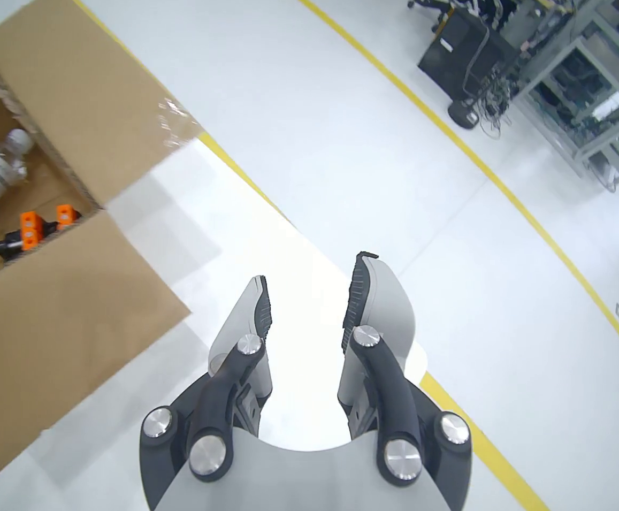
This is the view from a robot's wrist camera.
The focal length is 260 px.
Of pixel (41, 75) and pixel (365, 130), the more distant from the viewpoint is pixel (365, 130).
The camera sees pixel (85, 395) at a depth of 0.19 m.
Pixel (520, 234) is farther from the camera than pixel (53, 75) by 1.40 m.
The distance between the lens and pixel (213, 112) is 1.31 m.
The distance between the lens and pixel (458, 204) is 1.58 m.
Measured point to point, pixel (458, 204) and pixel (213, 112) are 1.47 m apart.
